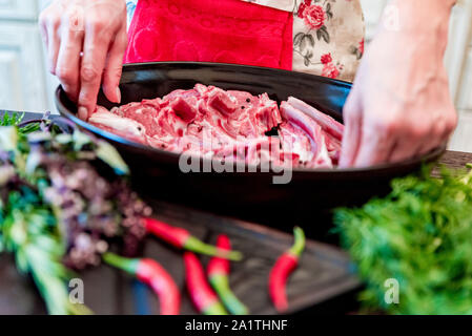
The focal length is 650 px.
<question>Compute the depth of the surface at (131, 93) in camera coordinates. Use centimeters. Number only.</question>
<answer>76.9</answer>
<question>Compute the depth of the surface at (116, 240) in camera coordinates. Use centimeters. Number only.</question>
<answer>48.9</answer>
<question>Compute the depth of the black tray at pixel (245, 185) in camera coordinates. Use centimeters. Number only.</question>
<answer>50.7</answer>
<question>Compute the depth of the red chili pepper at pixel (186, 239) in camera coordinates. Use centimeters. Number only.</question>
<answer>48.3</answer>
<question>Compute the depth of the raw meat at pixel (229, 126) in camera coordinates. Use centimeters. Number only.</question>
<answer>75.7</answer>
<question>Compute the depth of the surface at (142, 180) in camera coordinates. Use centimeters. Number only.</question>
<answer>53.0</answer>
